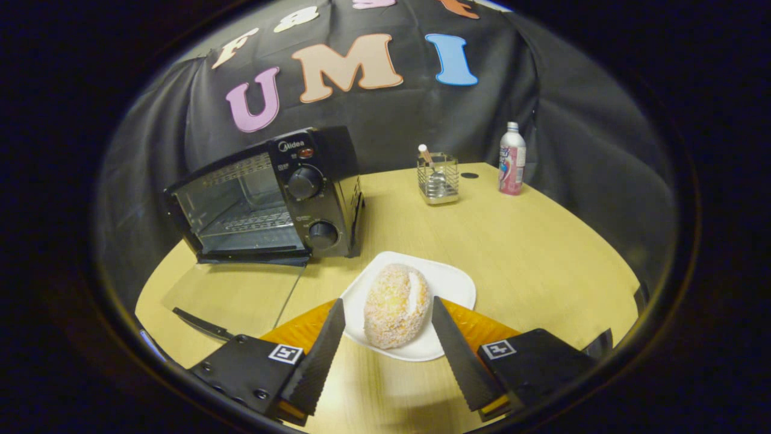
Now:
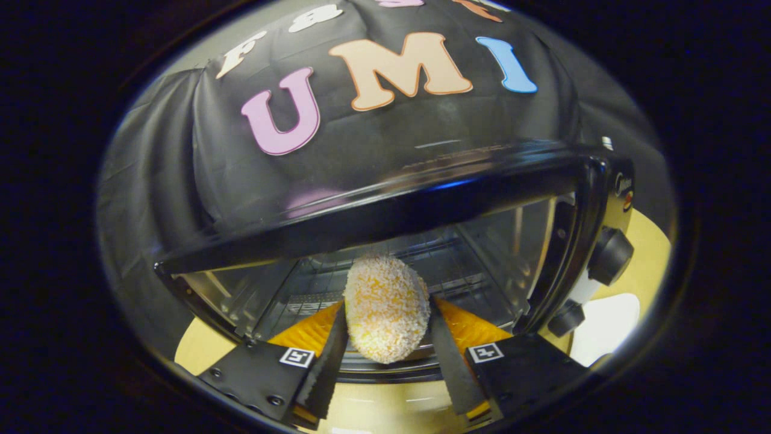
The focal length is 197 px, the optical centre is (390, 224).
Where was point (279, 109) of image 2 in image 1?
[253, 98]
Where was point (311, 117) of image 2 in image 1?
[273, 105]
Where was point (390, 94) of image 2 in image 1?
[329, 89]
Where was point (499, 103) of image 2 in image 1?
[427, 95]
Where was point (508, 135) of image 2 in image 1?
[432, 123]
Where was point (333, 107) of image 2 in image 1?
[289, 98]
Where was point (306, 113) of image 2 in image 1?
[270, 102]
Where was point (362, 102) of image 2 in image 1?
[307, 96]
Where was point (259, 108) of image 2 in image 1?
[239, 96]
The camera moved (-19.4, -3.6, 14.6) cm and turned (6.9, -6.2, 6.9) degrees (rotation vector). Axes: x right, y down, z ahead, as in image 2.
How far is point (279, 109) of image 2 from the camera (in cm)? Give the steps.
In image 1: (253, 98)
Lens distortion: too large to triangulate
Estimated depth ≈ 42.2 cm
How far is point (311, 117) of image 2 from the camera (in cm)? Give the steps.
In image 1: (273, 105)
Lens distortion: too large to triangulate
Estimated depth ≈ 43.9 cm
